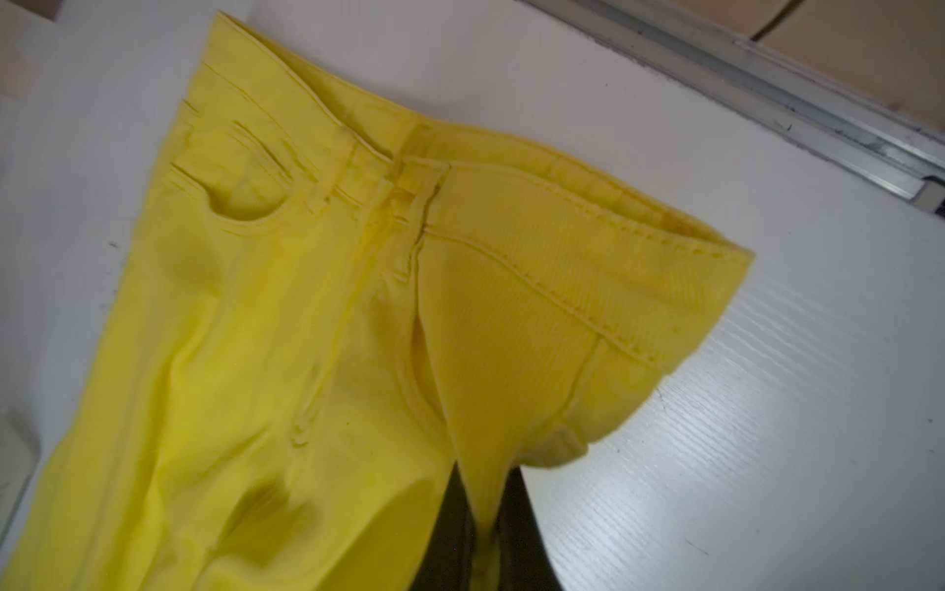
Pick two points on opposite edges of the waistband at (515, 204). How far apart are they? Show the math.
Real size ≈ 35.8 cm
Edges: (210, 34), (717, 317)
Size in pixels = √((717 − 210)² + (317 − 34)²) = 581 px
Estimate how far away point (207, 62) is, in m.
0.231
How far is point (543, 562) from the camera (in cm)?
6.0
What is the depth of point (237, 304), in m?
0.208
